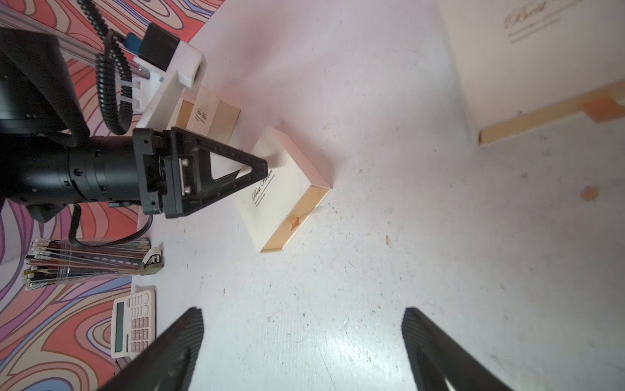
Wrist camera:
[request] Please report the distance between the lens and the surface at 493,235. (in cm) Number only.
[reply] 14.1
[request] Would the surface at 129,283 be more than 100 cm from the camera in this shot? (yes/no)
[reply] no
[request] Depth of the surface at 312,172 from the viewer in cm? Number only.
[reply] 22.3
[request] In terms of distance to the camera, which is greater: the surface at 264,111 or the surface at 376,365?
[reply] surface at 264,111
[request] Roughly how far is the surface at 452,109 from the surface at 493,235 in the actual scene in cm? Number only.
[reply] 8.8
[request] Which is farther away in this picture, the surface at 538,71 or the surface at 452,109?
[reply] surface at 452,109
